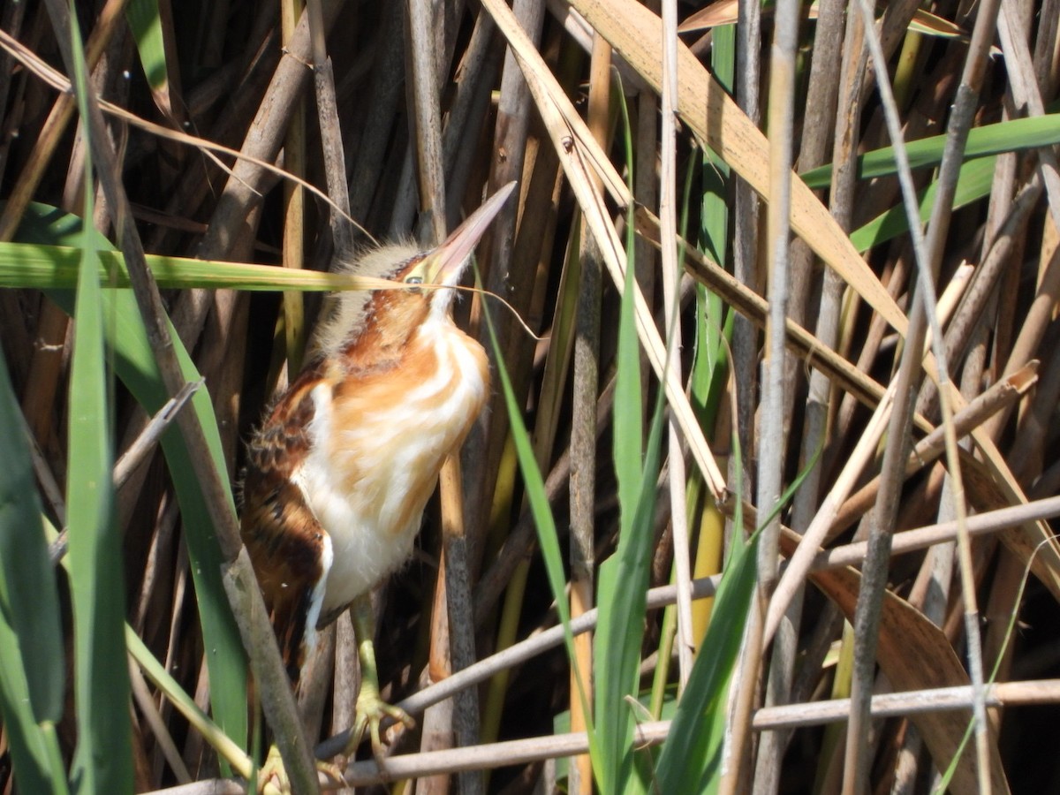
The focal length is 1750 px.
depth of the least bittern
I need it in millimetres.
901 mm.
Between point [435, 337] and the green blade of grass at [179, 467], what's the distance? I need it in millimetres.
250 mm.
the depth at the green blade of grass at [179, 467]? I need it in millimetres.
686 mm.
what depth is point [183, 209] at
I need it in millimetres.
924 mm.
